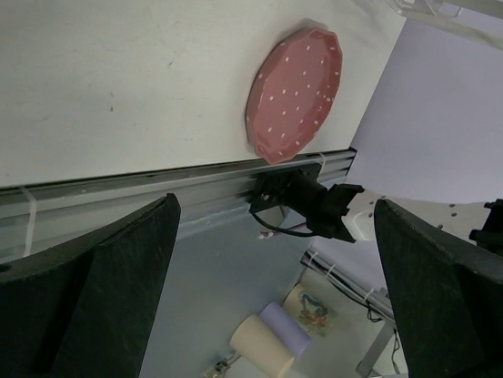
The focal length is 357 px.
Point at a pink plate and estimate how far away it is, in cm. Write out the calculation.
Position in the image: (295, 96)
Edges: (260, 156), (324, 30)
Span in pixels = √((324 − 260)² + (156 − 30)²) = 141 px
Physical span ≈ 18.5 cm
Depth = focal length × physical span / span in pixels = 357 × 18.5 / 141 = 46.8 cm
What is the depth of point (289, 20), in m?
0.422
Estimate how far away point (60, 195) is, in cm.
28.9
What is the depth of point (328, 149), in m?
0.714
